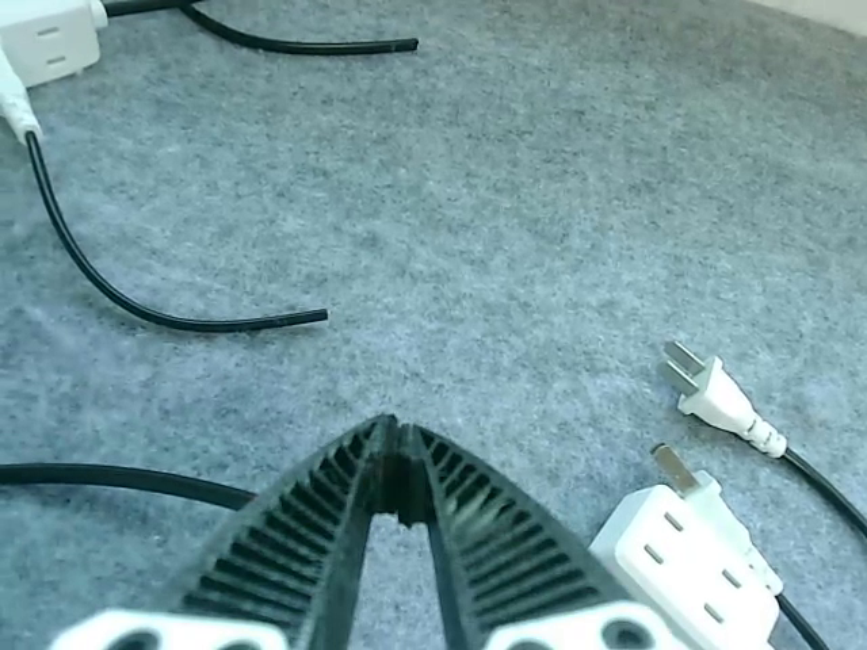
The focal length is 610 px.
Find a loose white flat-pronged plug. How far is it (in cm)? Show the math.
Pixel: (715, 394)
Edge pixels: (701, 419), (739, 387)
Apparent size = √((739 − 701)² + (419 − 387)²) = 50 px
Physical size ≈ 1.8 cm
Distance from the camera = focal length × physical size / apparent size = 610 × 1.8 / 50 = 22.0 cm
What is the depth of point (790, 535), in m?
0.210
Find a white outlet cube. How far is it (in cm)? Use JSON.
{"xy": [686, 562], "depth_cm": 17.6}
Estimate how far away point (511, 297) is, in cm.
23.4
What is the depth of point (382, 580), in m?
0.170
